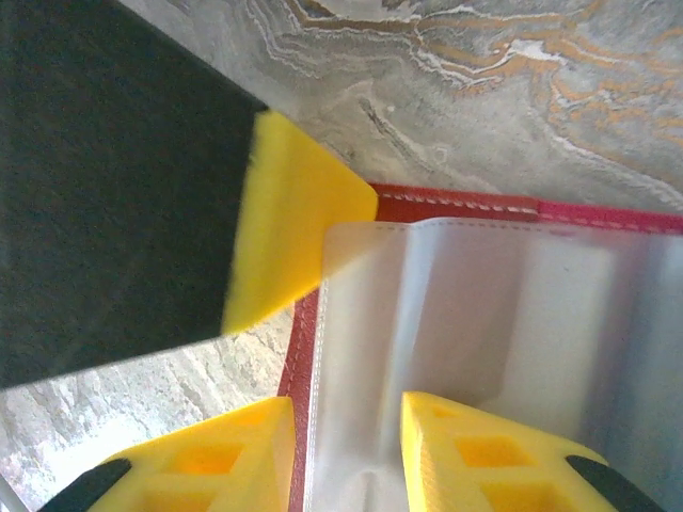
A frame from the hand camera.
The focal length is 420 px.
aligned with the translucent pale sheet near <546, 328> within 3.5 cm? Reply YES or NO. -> NO.
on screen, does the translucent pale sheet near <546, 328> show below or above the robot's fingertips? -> Above.
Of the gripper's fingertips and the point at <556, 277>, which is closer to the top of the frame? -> The point at <556, 277>.
